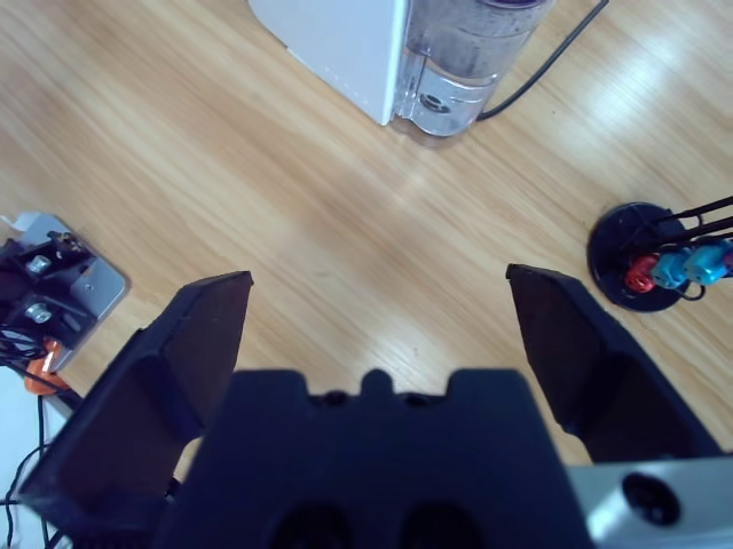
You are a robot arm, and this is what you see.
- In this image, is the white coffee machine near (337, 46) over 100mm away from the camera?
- Yes
